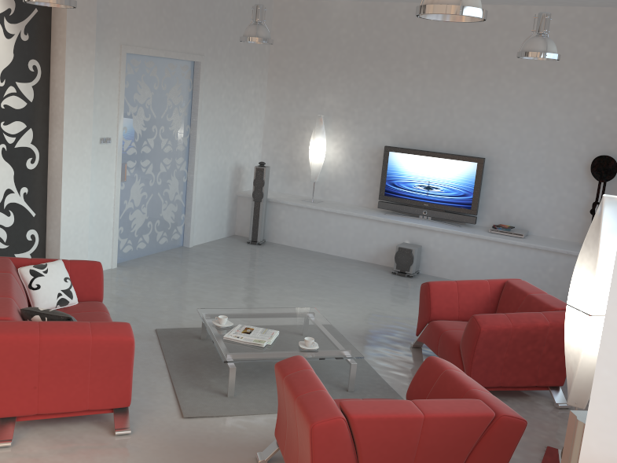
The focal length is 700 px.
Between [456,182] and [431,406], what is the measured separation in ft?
19.6

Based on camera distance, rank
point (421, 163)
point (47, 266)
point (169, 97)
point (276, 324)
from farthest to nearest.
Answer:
point (421, 163) > point (169, 97) > point (276, 324) > point (47, 266)

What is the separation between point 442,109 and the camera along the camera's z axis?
940cm

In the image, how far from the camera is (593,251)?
14.3ft

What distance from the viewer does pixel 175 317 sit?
6.64m

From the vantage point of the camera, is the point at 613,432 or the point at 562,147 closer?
the point at 613,432

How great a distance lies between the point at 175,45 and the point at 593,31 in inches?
198

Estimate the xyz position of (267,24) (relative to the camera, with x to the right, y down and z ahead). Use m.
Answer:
(-0.61, -3.06, 10.24)

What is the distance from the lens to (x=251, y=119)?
1028 centimetres

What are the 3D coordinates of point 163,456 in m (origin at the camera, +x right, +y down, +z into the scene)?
(-0.88, 1.37, 4.24)

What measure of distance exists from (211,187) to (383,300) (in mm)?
3151

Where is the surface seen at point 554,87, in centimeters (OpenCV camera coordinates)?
(305, -179, 875)

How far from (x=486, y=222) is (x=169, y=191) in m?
4.21

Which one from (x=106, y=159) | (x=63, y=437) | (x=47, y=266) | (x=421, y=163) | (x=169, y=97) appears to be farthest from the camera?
(x=421, y=163)

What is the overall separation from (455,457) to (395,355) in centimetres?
262

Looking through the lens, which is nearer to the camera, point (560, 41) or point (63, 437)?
point (63, 437)

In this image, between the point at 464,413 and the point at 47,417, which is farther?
the point at 47,417

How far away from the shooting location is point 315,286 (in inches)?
321

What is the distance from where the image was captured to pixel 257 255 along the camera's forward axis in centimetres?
935

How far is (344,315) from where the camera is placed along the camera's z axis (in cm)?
722

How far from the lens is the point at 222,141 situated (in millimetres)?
9712

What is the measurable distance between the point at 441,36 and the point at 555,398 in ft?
17.7

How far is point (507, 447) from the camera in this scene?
3687 millimetres
